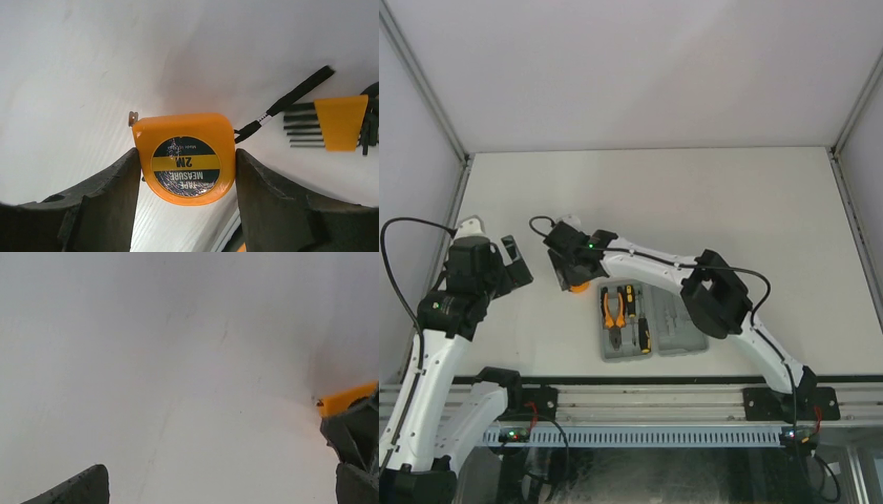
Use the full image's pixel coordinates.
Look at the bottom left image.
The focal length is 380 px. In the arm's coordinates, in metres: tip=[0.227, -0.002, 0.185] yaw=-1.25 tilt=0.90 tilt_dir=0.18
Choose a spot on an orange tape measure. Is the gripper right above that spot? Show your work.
Orange tape measure: pixel (348, 398)
Where the gripper would land: (190, 451)
Offset right in the image ≈ 0.135 m
Offset up in the image ≈ 0.044 m
Image right, in the arm's axes = (cos(yaw), sin(yaw)) = (cos(-1.25), sin(-1.25)) = (0.315, -0.949)
Image up, in the arm's axes = (-sin(yaw), cos(yaw)) = (0.949, 0.315)
Move = offset right × image right + offset up × image up = 0.135 × (0.315, -0.949) + 0.044 × (0.949, 0.315) = (0.084, -0.114) m
New position = tip + move = (0.227, -0.002) + (0.084, -0.114) = (0.311, -0.116) m
Length of the move = √(0.084² + (-0.114)²) = 0.142 m
Lined up (within 0.02 m)? 0.142 ≥ 0.02, so no
